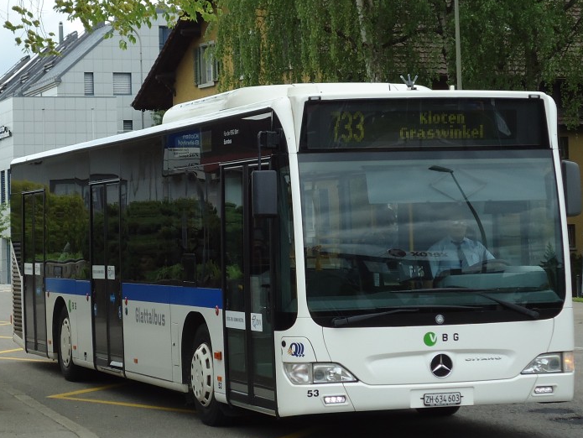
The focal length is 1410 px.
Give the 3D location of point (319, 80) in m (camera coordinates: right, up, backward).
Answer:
(0.67, 3.35, -34.22)

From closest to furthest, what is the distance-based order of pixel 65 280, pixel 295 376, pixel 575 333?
1. pixel 295 376
2. pixel 65 280
3. pixel 575 333

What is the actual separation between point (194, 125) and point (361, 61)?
2141 cm

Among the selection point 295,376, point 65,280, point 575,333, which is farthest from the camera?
point 575,333

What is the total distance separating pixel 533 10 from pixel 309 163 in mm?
22390

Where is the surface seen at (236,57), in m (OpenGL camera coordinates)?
(-1.40, 4.09, -35.72)

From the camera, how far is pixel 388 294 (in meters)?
10.8

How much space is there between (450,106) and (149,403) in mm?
5081

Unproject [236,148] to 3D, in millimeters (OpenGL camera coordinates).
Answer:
(-450, 585, -11672)

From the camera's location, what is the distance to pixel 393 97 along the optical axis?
36.8 feet

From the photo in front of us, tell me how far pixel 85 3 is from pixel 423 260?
7.15 m

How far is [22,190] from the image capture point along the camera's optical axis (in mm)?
19008

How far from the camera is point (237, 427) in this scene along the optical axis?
40.6ft

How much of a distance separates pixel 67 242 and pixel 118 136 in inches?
81.1

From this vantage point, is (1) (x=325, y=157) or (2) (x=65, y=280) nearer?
(1) (x=325, y=157)

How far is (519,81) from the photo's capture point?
3358 cm

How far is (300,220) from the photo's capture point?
10.7m

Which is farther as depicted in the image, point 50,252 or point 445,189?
point 50,252

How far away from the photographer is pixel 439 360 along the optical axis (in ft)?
35.7

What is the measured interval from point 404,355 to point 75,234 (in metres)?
6.52

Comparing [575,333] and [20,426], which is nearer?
[20,426]

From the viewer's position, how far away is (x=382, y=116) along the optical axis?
36.5 feet

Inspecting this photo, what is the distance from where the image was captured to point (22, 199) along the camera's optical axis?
19.0 m
